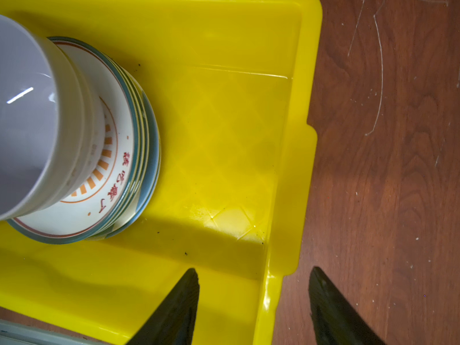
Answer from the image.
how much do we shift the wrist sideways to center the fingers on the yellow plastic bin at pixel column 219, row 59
3.2 centimetres to the left, more or less.
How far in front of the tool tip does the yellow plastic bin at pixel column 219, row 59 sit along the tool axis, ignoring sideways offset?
The yellow plastic bin at pixel column 219, row 59: 16.9 centimetres.
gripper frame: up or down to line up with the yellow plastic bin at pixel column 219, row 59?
You'd move up.
